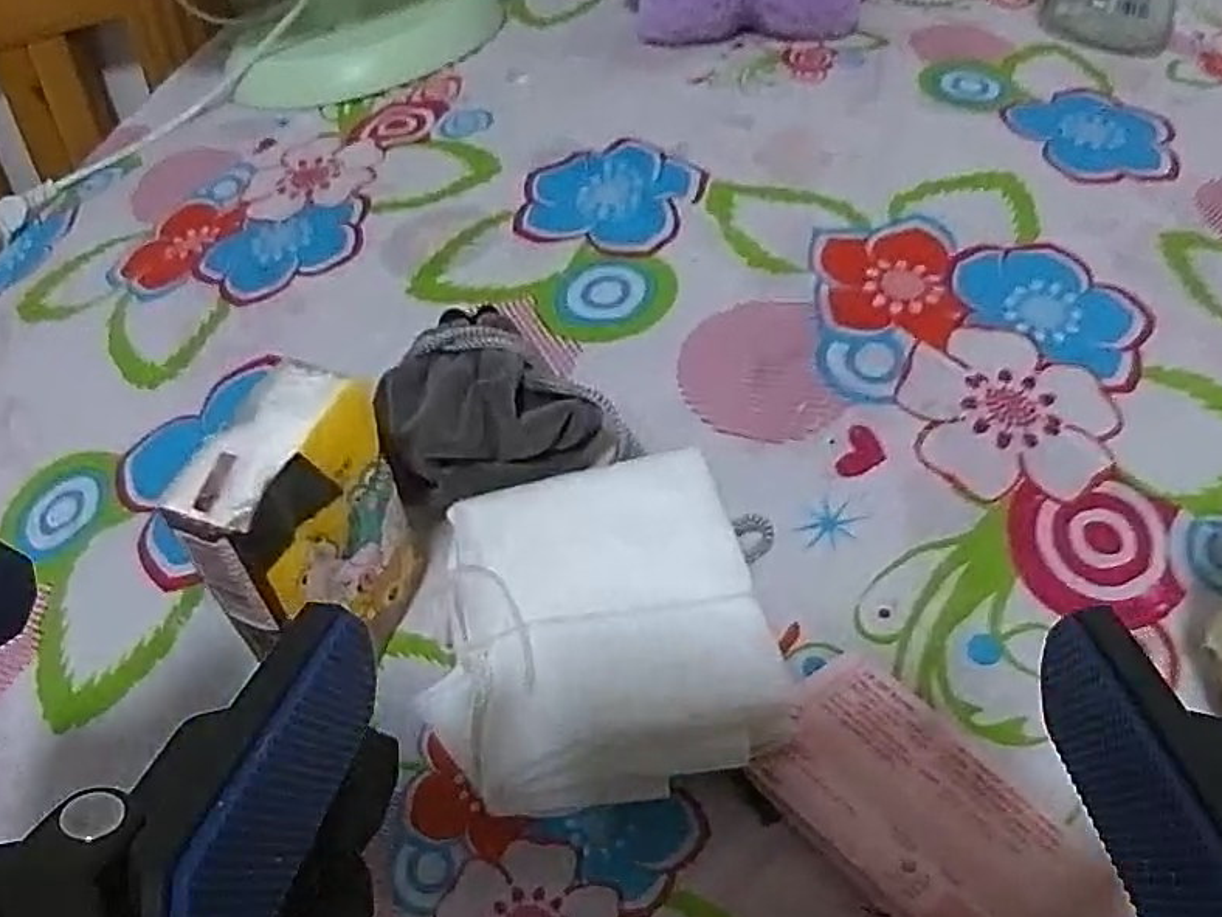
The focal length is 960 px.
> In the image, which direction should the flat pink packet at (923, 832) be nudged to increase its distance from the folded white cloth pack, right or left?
right
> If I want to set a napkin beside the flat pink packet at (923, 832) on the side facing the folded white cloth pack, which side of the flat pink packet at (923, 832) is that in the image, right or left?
left
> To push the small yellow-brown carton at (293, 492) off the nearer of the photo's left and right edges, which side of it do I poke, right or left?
right
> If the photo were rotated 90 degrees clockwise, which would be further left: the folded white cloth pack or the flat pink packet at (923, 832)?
the flat pink packet
